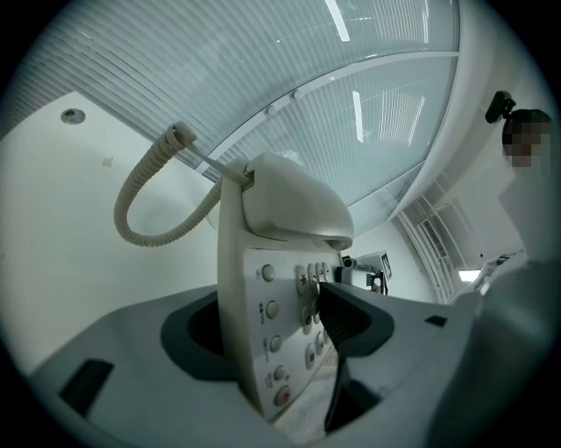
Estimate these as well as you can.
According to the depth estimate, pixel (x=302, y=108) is 0.36 metres from the camera.
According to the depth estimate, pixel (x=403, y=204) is 2.04 metres from the camera.
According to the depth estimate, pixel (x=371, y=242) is 2.76 metres from the camera.
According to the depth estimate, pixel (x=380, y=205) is 1.51 metres from the camera.
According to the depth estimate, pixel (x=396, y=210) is 2.23 metres from the camera.
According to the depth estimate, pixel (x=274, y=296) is 0.06 metres from the camera.
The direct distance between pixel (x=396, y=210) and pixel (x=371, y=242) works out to 0.95 metres.
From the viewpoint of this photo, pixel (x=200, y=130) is 0.31 metres away.
